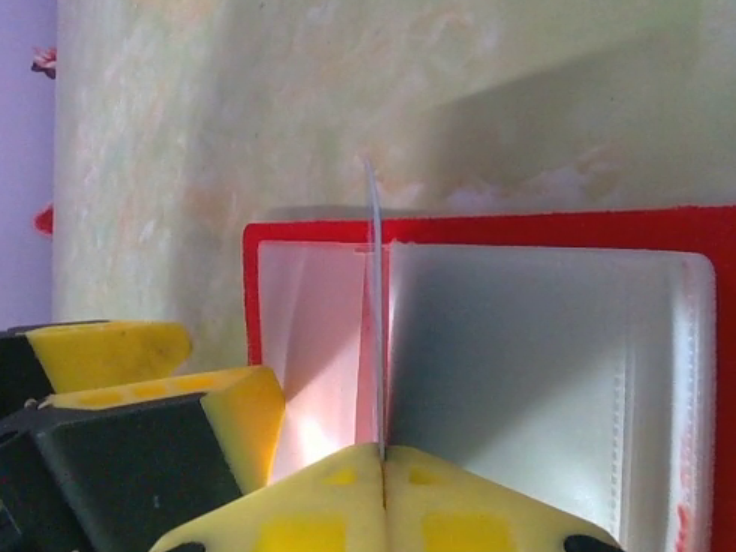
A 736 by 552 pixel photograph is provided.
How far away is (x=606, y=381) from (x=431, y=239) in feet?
0.17

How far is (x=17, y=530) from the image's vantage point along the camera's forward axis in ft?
0.43

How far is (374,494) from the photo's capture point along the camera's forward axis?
7.5 centimetres

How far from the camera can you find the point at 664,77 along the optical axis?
0.308 feet

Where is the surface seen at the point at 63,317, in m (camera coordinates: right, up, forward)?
(-0.262, -0.035, 0.505)

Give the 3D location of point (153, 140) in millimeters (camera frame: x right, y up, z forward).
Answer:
(-114, 72, 308)

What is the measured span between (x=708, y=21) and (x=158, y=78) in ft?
0.92

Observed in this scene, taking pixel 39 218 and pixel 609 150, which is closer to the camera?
pixel 609 150

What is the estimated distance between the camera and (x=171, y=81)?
287 mm

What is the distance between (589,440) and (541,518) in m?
0.04

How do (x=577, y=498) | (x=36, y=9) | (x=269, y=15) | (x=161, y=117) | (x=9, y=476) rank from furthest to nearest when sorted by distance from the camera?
(x=36, y=9) → (x=161, y=117) → (x=269, y=15) → (x=9, y=476) → (x=577, y=498)

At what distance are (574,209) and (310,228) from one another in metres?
0.09

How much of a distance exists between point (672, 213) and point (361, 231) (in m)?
0.08

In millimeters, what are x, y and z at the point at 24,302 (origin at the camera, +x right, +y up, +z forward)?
(-364, -28, 621)

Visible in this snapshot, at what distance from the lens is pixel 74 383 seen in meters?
0.24

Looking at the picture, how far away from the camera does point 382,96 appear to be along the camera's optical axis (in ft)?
0.50

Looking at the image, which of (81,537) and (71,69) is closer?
(81,537)

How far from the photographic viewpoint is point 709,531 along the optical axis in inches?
3.44

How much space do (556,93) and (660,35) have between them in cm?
2.1

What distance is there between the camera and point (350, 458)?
0.09 metres

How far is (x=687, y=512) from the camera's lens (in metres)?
0.09

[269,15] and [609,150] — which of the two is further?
[269,15]

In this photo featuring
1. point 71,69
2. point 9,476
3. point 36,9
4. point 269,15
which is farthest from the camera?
point 36,9
